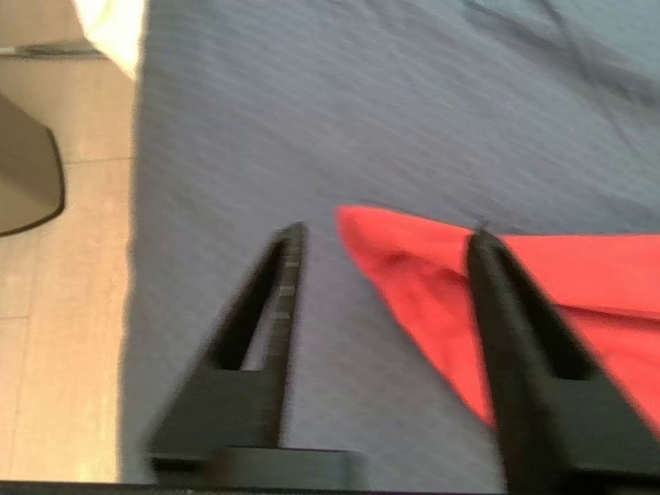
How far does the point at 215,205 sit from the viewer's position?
0.22m

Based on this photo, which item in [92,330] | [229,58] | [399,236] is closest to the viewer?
[399,236]

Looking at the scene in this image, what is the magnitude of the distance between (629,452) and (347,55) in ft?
0.71

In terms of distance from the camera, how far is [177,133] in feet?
0.77

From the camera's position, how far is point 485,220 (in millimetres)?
201

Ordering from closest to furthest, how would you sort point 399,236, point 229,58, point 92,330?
1. point 399,236
2. point 229,58
3. point 92,330

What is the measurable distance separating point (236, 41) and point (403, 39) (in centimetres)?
8.9

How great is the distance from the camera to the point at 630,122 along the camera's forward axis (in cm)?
21.1

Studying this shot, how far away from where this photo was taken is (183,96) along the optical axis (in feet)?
0.79

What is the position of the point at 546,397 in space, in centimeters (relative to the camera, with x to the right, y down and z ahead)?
(3.4, 2.4, 6.8)

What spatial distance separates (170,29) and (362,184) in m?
0.15

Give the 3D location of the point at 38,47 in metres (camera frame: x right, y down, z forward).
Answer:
(-0.620, -0.426, 0.981)

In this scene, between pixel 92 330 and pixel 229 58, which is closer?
pixel 229 58

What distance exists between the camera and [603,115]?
0.699ft

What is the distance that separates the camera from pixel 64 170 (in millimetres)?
902

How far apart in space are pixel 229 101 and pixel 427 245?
127mm

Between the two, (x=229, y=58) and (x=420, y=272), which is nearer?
(x=420, y=272)

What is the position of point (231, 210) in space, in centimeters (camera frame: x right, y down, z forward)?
(-4.6, -1.8, 21.5)

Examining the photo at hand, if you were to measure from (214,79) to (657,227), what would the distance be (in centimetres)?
22.7

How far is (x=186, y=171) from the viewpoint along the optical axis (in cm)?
22.6

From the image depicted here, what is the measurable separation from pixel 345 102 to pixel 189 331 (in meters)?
0.13

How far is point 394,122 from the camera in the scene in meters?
0.22
